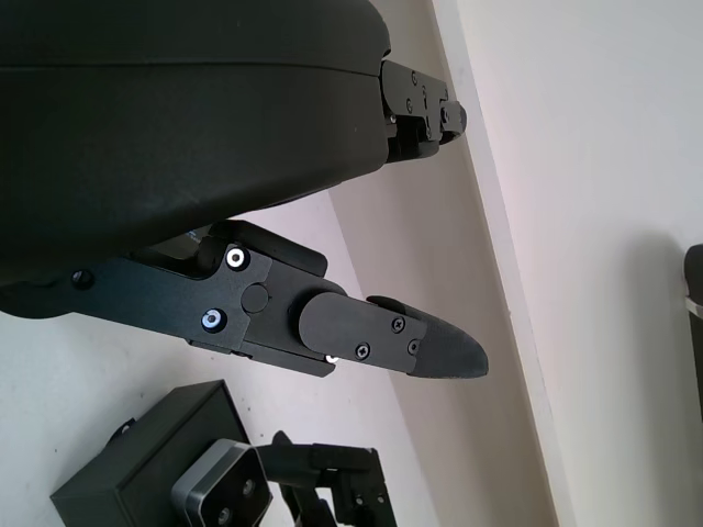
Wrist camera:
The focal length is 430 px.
How far from the camera would you say pixel x=525, y=203 is? 695 millimetres
How far from the camera would you say pixel x=109, y=351 is? 245 millimetres
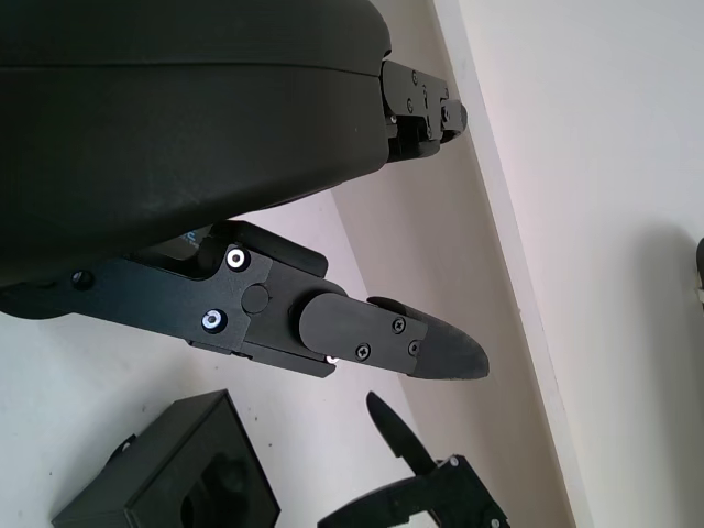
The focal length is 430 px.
How far from the camera would you say pixel x=680, y=210 is? 759 millimetres
How far from the camera would you say pixel x=657, y=332 is? 826 millimetres
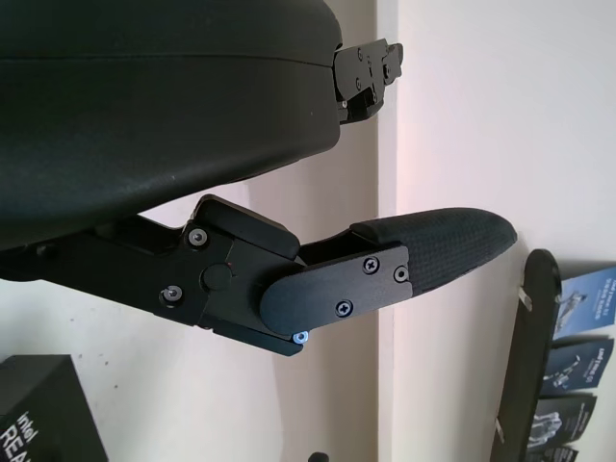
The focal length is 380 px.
How far from the camera would you say pixel x=31, y=291 is? 279 millimetres
How far from the camera would you say pixel x=614, y=168 is? 419 millimetres
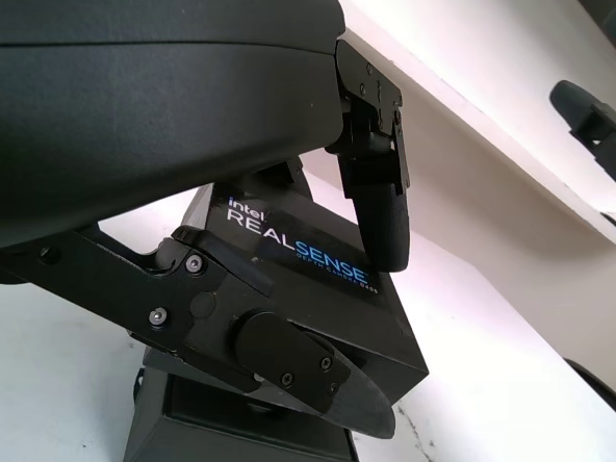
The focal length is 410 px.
How far from the camera would you say pixel x=525, y=41 is? 681 millimetres
How far from the camera would you say pixel x=495, y=58 is? 683 millimetres
